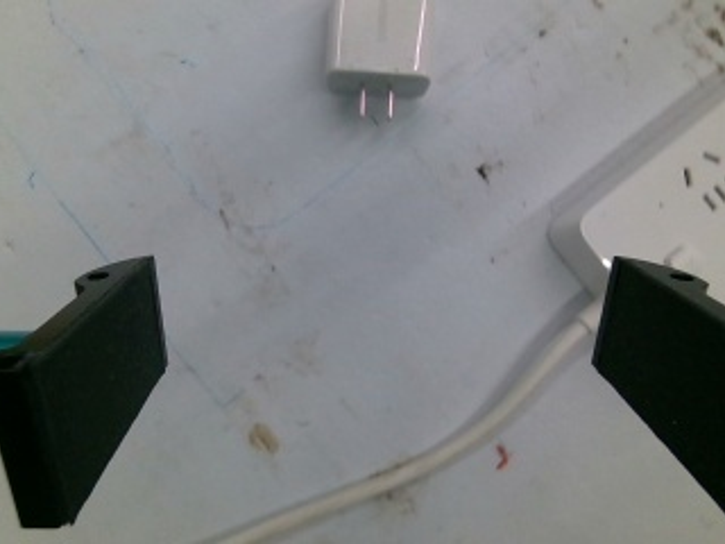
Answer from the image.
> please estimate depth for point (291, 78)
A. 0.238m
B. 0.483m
A
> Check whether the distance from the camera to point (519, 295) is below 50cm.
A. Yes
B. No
A
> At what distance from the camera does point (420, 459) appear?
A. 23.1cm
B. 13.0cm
A
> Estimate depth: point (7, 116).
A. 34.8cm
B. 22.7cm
B
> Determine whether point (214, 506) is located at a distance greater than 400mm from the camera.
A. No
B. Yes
A
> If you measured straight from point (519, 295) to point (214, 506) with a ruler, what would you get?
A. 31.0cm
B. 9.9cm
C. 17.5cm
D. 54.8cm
C
